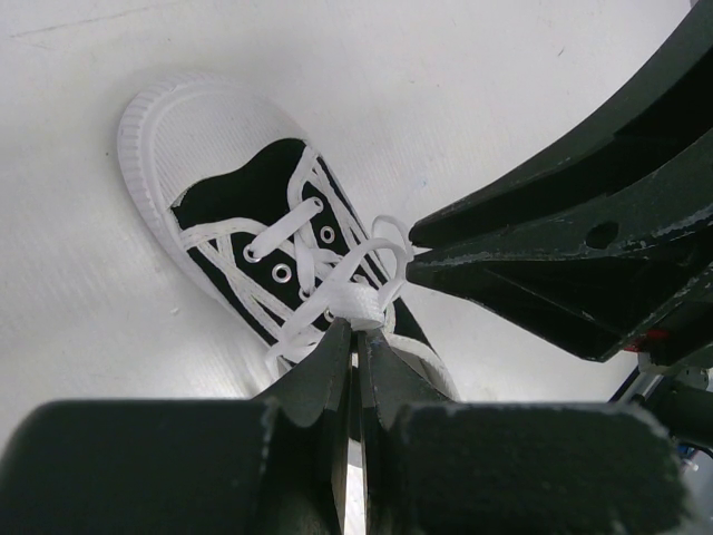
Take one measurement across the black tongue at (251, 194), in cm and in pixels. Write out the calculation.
True size ≈ 5.7 cm
Edge pixels: (185, 229), (292, 173)
Size in the image = sqrt((292 - 185)^2 + (229 - 173)^2) = 121 px
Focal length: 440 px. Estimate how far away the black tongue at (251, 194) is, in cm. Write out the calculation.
Distance = focal length * true size / size in the image = 440 * 5.7 / 121 = 20.7 cm
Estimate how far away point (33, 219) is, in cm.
19.2
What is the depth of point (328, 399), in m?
0.08
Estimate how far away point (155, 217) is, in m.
0.19
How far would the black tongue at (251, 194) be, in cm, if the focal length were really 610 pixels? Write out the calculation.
Distance = focal length * true size / size in the image = 610 * 5.7 / 121 = 28.7 cm
